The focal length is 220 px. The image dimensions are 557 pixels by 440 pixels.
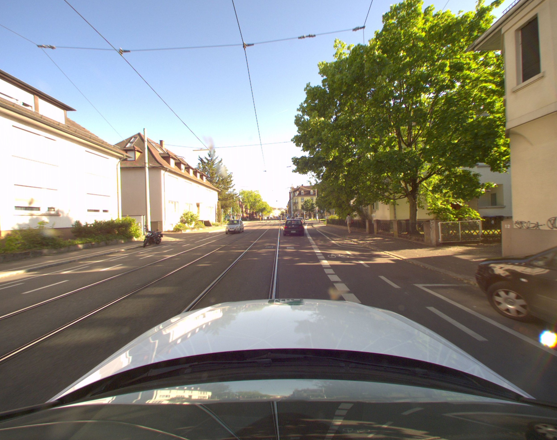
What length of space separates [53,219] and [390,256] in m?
18.3

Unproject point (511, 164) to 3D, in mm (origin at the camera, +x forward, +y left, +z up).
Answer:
(6348, -7019, 1645)

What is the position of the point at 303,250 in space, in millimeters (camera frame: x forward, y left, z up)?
(9995, -1173, -1381)

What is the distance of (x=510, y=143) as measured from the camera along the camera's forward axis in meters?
6.33

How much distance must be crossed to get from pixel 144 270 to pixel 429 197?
1744 cm

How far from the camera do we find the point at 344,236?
15662 millimetres

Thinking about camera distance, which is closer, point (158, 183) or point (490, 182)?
point (490, 182)

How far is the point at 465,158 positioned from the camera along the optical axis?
6.93 meters

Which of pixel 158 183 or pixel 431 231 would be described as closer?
pixel 431 231

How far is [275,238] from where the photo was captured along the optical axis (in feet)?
51.8

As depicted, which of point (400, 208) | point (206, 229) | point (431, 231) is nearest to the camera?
point (431, 231)

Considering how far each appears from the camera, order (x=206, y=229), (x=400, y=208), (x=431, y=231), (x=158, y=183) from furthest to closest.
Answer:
(x=206, y=229), (x=158, y=183), (x=400, y=208), (x=431, y=231)

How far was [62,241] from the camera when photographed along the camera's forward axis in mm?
11858

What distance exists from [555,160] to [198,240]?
17.8 metres

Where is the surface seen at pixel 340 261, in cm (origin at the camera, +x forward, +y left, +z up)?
(747, -216, -140)

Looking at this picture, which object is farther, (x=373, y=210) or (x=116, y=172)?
(x=373, y=210)

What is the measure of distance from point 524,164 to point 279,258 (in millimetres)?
7831

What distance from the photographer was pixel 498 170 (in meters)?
7.67

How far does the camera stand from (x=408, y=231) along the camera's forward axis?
11.9 m

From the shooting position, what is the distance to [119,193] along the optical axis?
60.4 ft

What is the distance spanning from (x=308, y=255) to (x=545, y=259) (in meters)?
6.46

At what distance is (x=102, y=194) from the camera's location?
1667 centimetres

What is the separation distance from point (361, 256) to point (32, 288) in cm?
970
